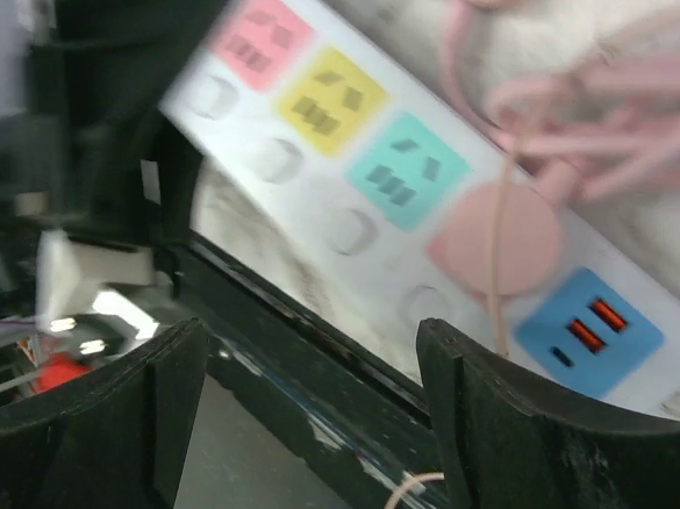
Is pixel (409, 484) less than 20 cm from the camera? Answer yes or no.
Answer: No.
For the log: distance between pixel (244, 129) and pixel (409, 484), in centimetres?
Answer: The real-world distance between pixel (244, 129) and pixel (409, 484) is approximately 25.9 cm.
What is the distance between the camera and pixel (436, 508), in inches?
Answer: The range from the camera to pixel (436, 508) is 11.9 in.
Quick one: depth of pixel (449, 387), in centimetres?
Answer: Pixel (449, 387) sits 10.7 cm from the camera.
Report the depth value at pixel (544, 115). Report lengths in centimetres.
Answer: Pixel (544, 115) lies at roughly 17.5 cm from the camera.
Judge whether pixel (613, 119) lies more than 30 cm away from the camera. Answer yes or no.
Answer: No.
